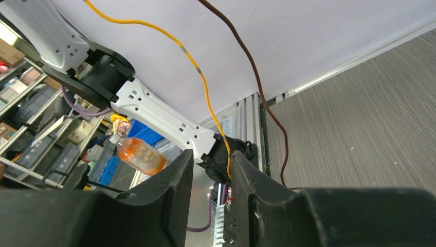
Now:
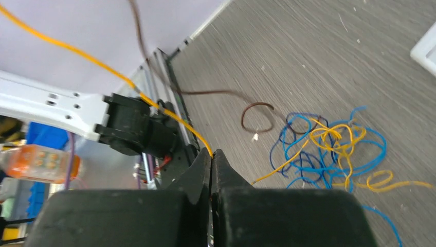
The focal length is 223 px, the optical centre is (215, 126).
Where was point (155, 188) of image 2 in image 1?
[222, 213]
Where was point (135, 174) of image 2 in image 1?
[209, 194]
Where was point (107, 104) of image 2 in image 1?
[215, 140]
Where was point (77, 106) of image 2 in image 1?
[195, 136]
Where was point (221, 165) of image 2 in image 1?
on the gripper
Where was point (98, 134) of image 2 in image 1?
[203, 161]
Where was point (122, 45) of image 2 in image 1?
[229, 83]
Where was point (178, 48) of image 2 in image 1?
[274, 98]
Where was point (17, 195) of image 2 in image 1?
[98, 161]
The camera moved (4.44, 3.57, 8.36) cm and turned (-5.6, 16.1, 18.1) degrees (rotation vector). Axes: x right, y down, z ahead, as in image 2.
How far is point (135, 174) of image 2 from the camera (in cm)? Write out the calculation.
Same point in image 1: (209, 194)
Lens distortion: small
With the camera's turn undone = (209, 194) rotated by (5.6, -16.1, -18.1) degrees = (165, 181)
Shift in x = 165 - 135 = 30 px
Pixels from centre = 165 - 215 = -50 px
Depth = (focal length * move right - pixels from centre * move ahead) / shift = (223 * 4.44 - (-50) * 8.36) / 30 = (990.12 - (-418)) / 30 = 1408.12 / 30 = 46.9 cm
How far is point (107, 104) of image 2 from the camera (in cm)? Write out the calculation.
Same point in image 1: (215, 140)
Lens distortion: small
With the camera's turn undone = (215, 140) rotated by (5.6, -16.1, -18.1) degrees = (153, 128)
Shift in x = 153 - 107 = 46 px
Pixels from centre = 153 - 215 = -62 px
Depth = (focal length * move right - pixels from centre * move ahead) / shift = (223 * 4.44 - (-62) * 8.36) / 46 = (990.12 - (-518.32)) / 46 = 1508.44 / 46 = 32.8 cm
